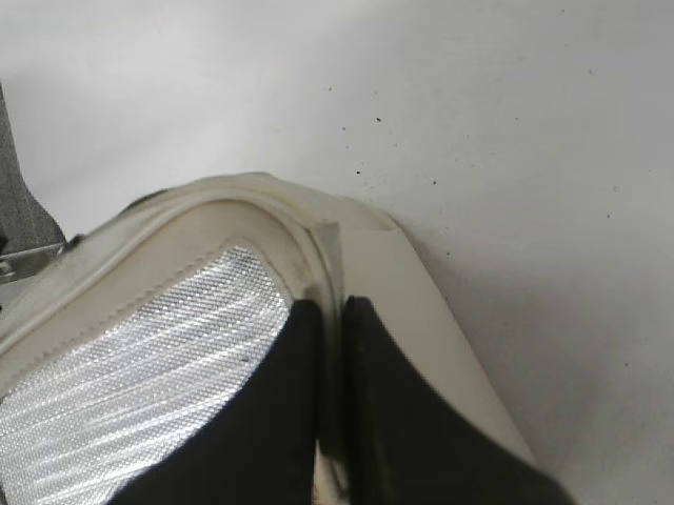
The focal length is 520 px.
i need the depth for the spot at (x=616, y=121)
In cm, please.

21.6 cm

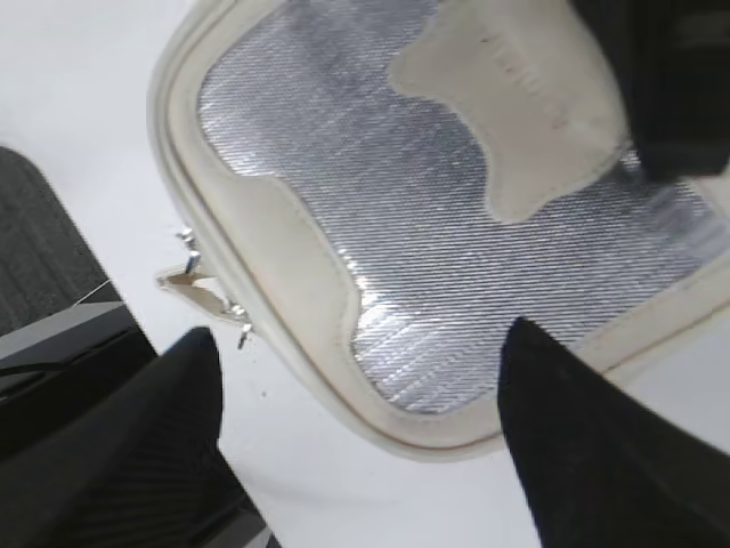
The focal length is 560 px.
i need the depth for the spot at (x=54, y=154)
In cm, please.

32.9 cm

